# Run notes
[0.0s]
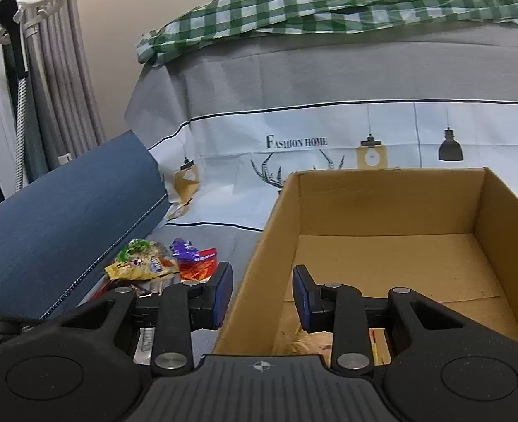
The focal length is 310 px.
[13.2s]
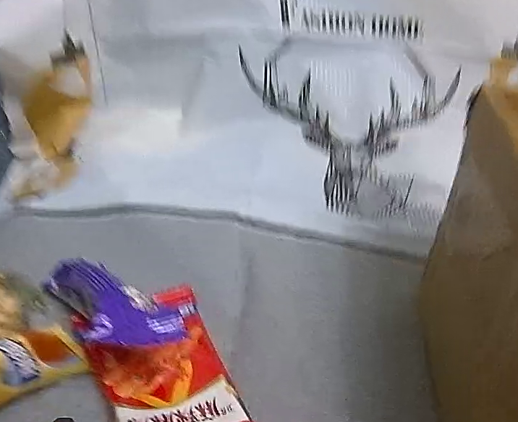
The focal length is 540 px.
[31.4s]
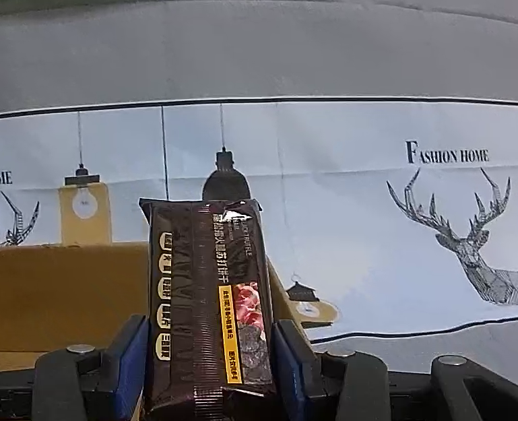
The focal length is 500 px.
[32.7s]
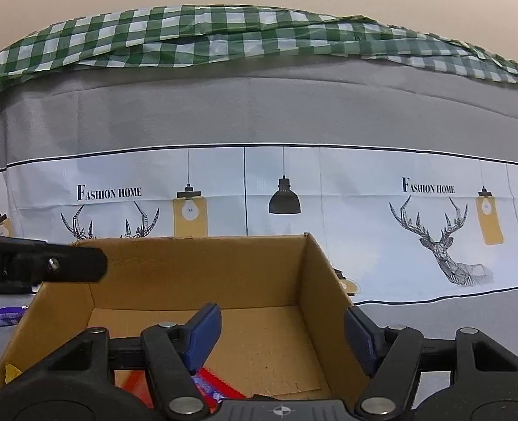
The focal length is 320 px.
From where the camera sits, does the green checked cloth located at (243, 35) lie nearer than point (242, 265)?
no
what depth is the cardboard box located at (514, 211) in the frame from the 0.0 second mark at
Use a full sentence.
The cardboard box located at (514, 211) in the frame from the 0.0 second mark lies at roughly 26.1 cm from the camera.
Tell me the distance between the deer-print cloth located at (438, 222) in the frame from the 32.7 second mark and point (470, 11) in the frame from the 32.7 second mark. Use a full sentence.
Measured in 3D, the distance from the deer-print cloth located at (438, 222) in the frame from the 32.7 second mark to point (470, 11) in the frame from the 32.7 second mark is 63.4 cm.
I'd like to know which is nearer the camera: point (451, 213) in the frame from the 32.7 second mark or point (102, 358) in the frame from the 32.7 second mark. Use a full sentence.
Of point (451, 213) in the frame from the 32.7 second mark and point (102, 358) in the frame from the 32.7 second mark, nearest the camera position is point (102, 358) in the frame from the 32.7 second mark.
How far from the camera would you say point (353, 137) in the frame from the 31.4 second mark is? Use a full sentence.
Seen from the camera, point (353, 137) in the frame from the 31.4 second mark lies at a depth of 61.5 cm.
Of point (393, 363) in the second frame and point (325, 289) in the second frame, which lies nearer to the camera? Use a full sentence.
Of the two, point (393, 363) in the second frame and point (325, 289) in the second frame, the one nearest the camera is point (393, 363) in the second frame.
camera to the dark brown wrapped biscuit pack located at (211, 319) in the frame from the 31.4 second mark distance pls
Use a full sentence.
By my estimate, the dark brown wrapped biscuit pack located at (211, 319) in the frame from the 31.4 second mark is 13.7 cm from the camera.
